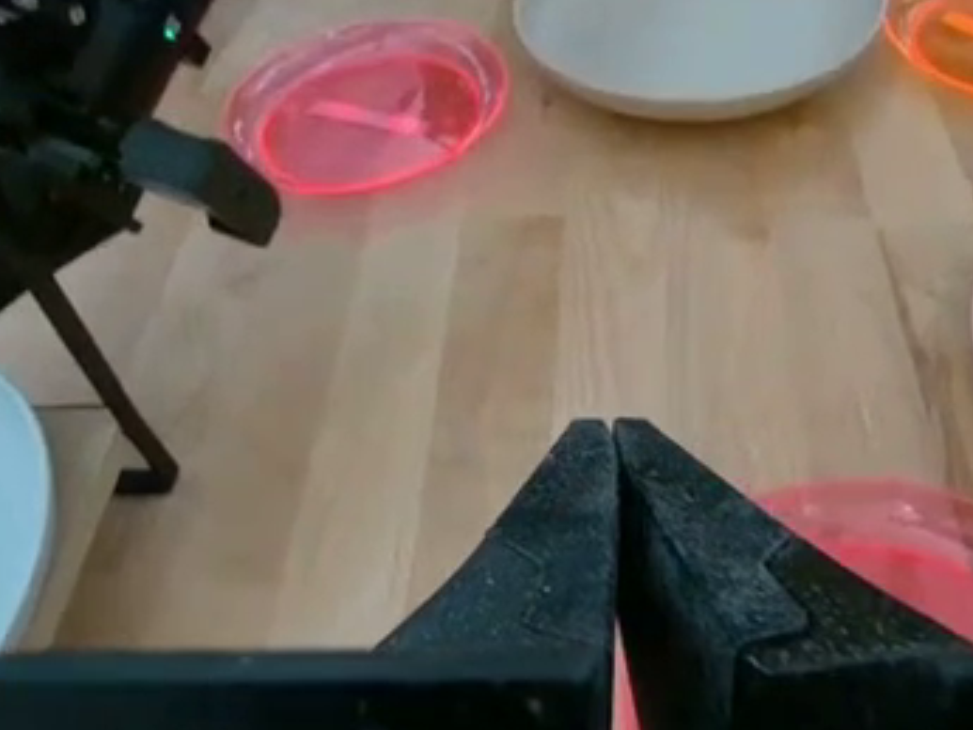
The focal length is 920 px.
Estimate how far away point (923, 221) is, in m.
0.398
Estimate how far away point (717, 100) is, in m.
0.431
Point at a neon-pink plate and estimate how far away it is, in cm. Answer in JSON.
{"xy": [365, 108], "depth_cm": 49.8}
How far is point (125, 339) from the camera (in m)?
0.402
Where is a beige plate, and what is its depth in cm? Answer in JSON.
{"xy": [698, 12], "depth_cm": 52.2}
